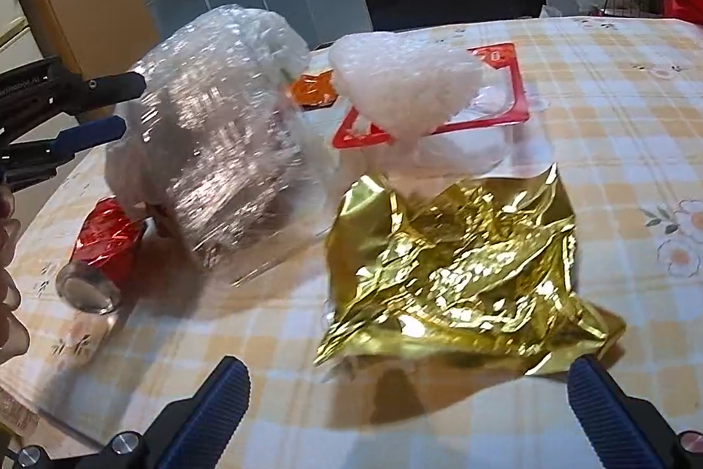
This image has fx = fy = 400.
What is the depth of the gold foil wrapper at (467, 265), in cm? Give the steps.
Real size: about 11.9 cm
Edges: (326, 259), (572, 271)
Size in the image = sqrt((572 - 326)^2 + (271 - 259)^2) = 246 px
Distance from the camera = focal length * real size / size in the image = 400 * 11.9 / 246 = 19.3 cm
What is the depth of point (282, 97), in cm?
22.6
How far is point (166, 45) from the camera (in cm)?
22.9
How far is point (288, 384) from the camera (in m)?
0.185
